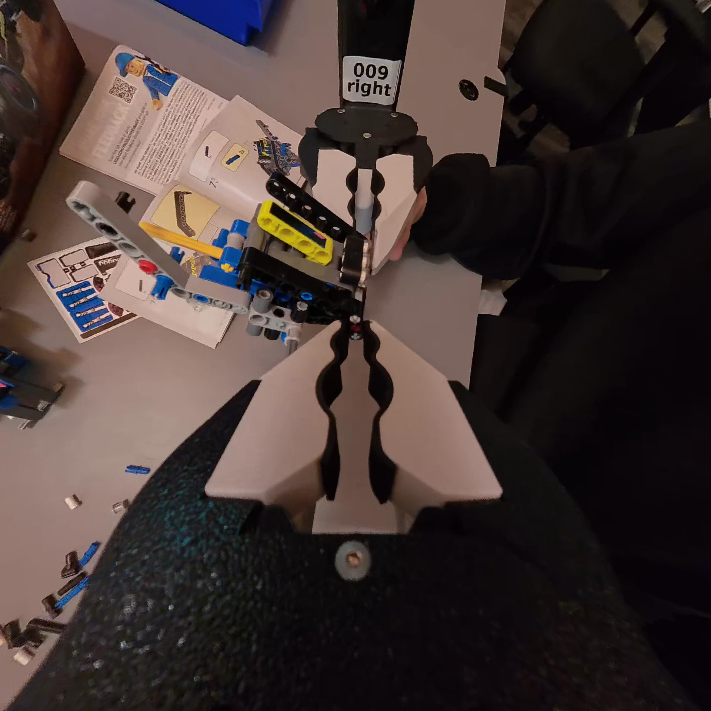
> Tell me the distance from the viewpoint to the brick model at (292, 265). No need to be exact.
Somewhere near 12 cm.
> Which one is deeper in the image, the spot at (7, 154) or the spot at (550, 326)?
My answer is the spot at (550, 326).
> Check: the spot at (299, 200) nearer than 30 cm to camera?
Yep.
> what is distance of the spot at (652, 277) to the camera
No need to be exact.
28 cm from the camera.
